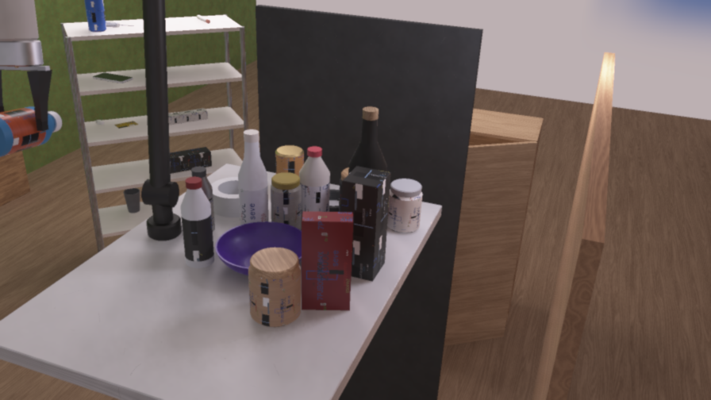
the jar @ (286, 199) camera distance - 1.34 m.
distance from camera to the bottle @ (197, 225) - 1.22 m.
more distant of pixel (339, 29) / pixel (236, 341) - Pixel (339, 29).
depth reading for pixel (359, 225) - 1.20 m.
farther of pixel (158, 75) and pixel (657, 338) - Pixel (657, 338).
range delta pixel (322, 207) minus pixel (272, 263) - 0.31 m.
